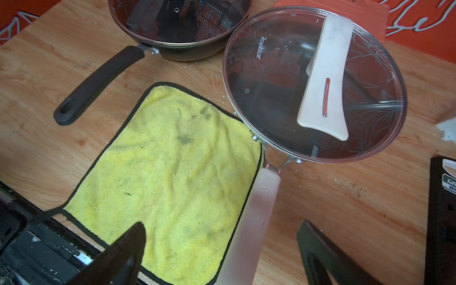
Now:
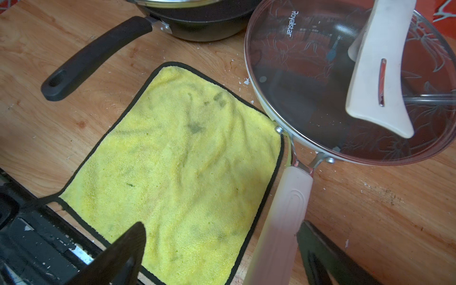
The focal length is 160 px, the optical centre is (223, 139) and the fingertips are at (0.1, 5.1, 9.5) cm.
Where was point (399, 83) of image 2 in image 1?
[340, 97]
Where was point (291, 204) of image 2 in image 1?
[261, 200]
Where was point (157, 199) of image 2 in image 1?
[152, 205]
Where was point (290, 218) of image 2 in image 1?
[260, 212]
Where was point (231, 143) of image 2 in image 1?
[217, 150]
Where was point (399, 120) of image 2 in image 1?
[338, 127]
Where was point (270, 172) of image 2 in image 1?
[252, 174]
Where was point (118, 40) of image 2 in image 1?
[116, 69]
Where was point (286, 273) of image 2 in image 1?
[253, 261]
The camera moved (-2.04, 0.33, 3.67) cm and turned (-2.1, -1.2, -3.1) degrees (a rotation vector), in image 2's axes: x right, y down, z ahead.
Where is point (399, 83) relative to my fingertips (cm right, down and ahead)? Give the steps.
Match in image 1: (340, 97)
Lens distortion: small
Without the rotation = (340, 97) rotated by (2.1, 1.2, 3.1) degrees = (349, 97)
Disparity in x = 349 − 399 = -50 px
Pixels from centre = 349 − 223 = 126 px
Depth = (focal length × move right − pixels from centre × move ahead) ÷ disparity = (160 × (-2.04) − 126 × 3.67) ÷ (-50) = (-326.4 − 462.42) ÷ (-50) = -788.82 ÷ (-50) = 15.8 cm
Right of the camera ≈ 17.6 cm
Down from the camera ≈ -5.1 cm
Offset = (right, down, depth) − fingertips = (17.6, -5.1, 15.8) − (0.1, 5.1, 9.5) = (17.5, -10.2, 6.3) cm
Is that point where the fingertips would close? no
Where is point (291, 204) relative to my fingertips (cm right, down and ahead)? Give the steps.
Match in image 1: (261, 200)
Lens distortion: small
Without the rotation = (261, 200) rotated by (2.1, 1.2, 3.1) degrees = (261, 196)
Disparity in x = 261 − 291 = -30 px
Pixels from centre = 261 − 223 = 38 px
Depth = (focal length × move right − pixels from centre × move ahead) ÷ disparity = (160 × (-2.04) − 38 × 3.67) ÷ (-30) = (-326.4 − 139.46) ÷ (-30) = -465.86 ÷ (-30) = 15.5 cm
Right of the camera ≈ 6.6 cm
Down from the camera ≈ 6.0 cm
Offset = (right, down, depth) − fingertips = (6.6, 6.0, 15.5) − (0.1, 5.1, 9.5) = (6.5, 0.9, 6.0) cm
Is that point where the fingertips would close? no
